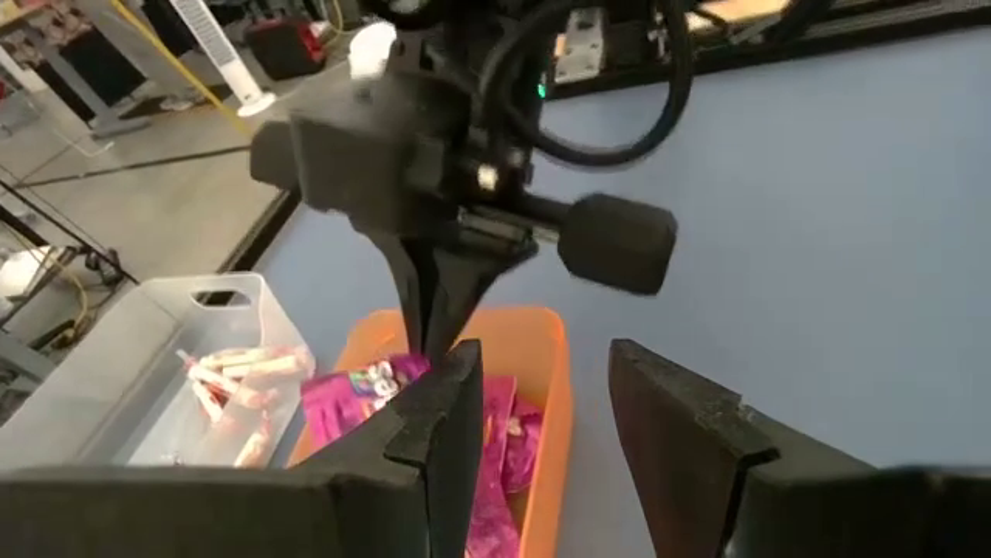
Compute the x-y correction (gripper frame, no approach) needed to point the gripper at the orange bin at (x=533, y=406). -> Right by 9 mm and down by 113 mm.
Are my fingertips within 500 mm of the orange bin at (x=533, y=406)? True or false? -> True.
